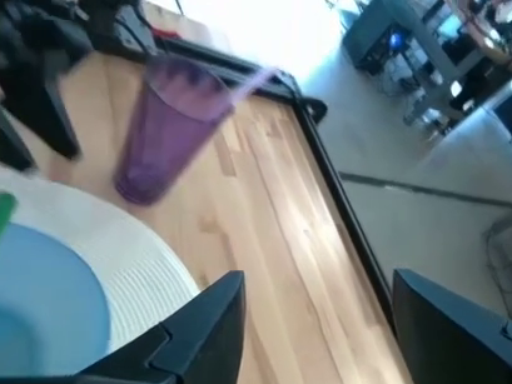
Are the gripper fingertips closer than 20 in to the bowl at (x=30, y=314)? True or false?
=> True
